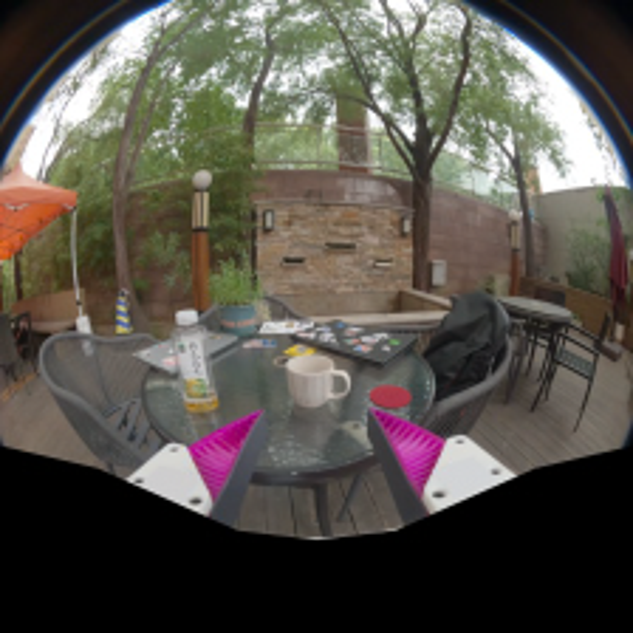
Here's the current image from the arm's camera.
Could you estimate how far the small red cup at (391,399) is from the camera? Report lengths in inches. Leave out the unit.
18.6

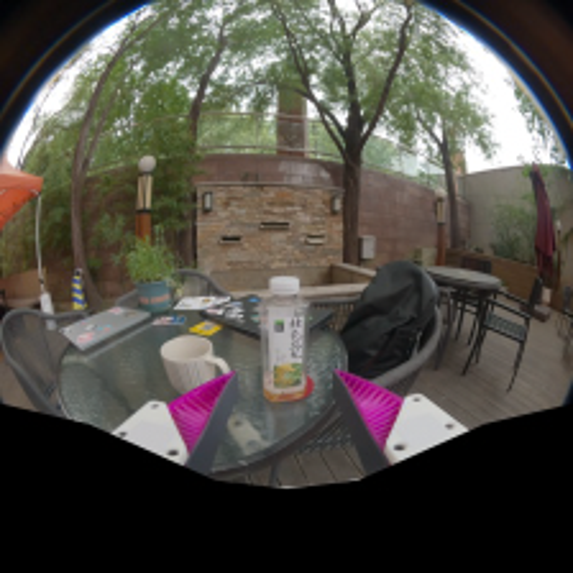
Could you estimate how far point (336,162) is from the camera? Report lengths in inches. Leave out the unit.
151.7

